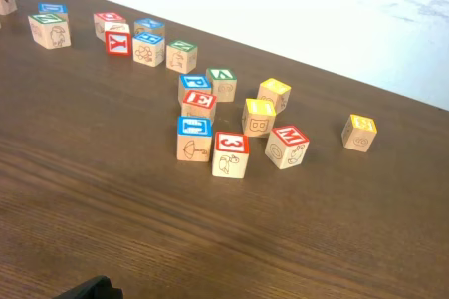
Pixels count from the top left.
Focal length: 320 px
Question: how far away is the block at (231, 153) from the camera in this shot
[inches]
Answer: That's 11.4 inches.

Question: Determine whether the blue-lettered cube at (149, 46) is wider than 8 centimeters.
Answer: no

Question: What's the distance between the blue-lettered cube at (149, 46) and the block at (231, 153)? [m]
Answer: Best guess: 0.227 meters.

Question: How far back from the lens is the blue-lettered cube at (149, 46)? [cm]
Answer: It's roughly 41.3 centimeters from the lens.

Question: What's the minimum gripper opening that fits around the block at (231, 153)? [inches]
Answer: Probably around 1.2 inches.

